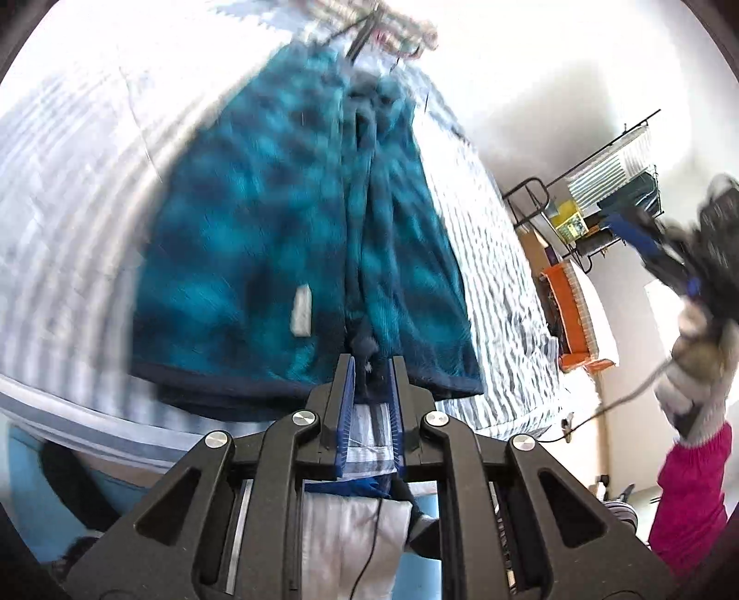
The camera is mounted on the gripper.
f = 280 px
**Question:** How long would a straight line from the small white label @ (301, 308) to point (585, 333) be?
a) 4.256m b) 1.965m
**Answer:** b

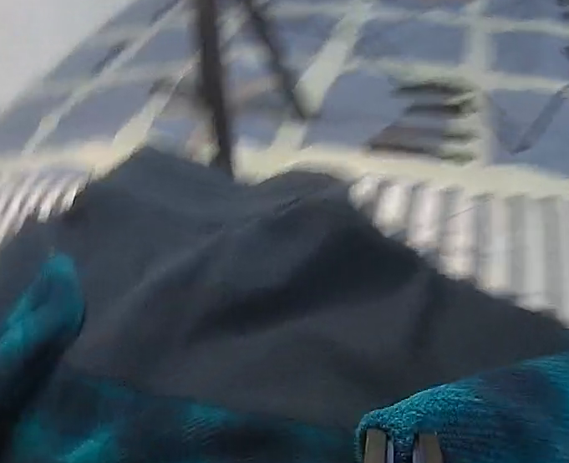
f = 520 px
**Question:** How long would a straight line from the quilt @ (539, 62) to the plain navy panel @ (254, 288) be?
a) 0.106m b) 0.206m c) 0.399m
**Answer:** c

